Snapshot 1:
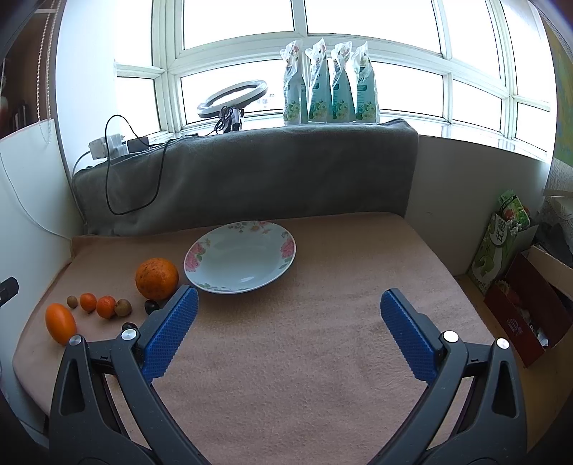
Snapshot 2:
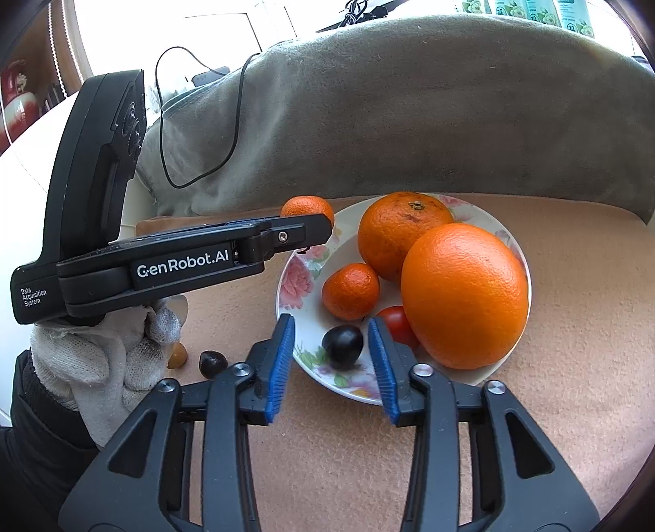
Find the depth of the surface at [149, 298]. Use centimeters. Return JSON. {"value_cm": 6.7}
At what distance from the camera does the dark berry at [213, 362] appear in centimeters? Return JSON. {"value_cm": 17.3}
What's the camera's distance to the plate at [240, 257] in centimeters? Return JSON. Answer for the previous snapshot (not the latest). {"value_cm": 36.4}
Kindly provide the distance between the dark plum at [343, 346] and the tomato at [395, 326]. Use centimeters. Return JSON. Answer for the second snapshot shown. {"value_cm": 3.2}
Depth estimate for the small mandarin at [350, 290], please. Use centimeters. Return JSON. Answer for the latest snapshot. {"value_cm": 15.8}
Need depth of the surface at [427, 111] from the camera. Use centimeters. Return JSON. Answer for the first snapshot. {"value_cm": 100.2}
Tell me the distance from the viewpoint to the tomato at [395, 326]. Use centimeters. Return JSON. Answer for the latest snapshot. {"value_cm": 13.8}
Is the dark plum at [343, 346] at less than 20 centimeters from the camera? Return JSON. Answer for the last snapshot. {"value": true}
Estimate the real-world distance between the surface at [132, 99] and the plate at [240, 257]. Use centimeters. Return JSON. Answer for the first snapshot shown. {"value_cm": 93.8}
